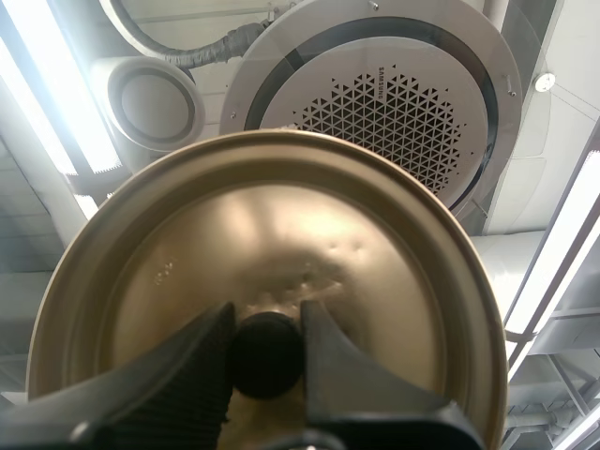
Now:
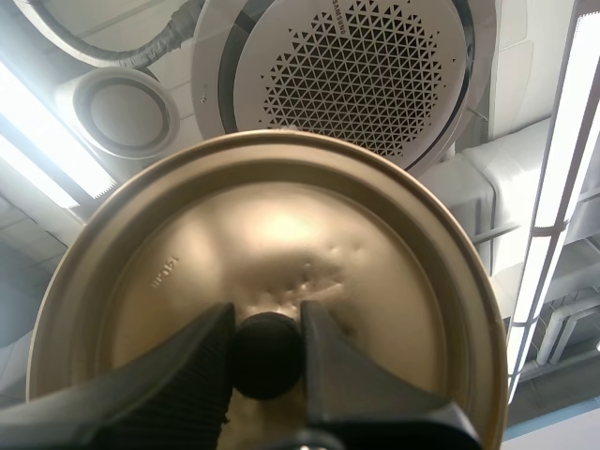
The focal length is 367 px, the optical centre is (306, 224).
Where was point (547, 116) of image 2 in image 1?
[541, 229]
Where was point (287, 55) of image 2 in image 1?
[323, 101]
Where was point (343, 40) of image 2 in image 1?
[378, 104]
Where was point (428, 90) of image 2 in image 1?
[442, 172]
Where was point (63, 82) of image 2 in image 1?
[105, 56]
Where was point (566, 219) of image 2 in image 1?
[536, 331]
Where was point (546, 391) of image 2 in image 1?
out of view
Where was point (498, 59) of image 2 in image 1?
[511, 165]
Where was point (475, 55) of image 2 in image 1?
[492, 155]
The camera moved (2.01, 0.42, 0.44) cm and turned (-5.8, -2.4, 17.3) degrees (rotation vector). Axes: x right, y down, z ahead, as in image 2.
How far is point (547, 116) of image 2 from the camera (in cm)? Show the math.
In image 1: (541, 229)
Lens distortion: small
Without the rotation = (541, 229) rotated by (5.8, 2.4, -17.3) degrees = (551, 116)
Parallax in x = 551 - 547 = 4 px, too small to triangulate
Estimated depth: about 195.8 cm
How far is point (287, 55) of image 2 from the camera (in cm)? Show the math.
In image 1: (323, 101)
Lens distortion: small
Without the rotation = (323, 101) rotated by (5.8, 2.4, -17.3) degrees = (295, 57)
Parallax in x = 295 - 287 = 8 px, too small to triangulate
Estimated depth: about 99.5 cm
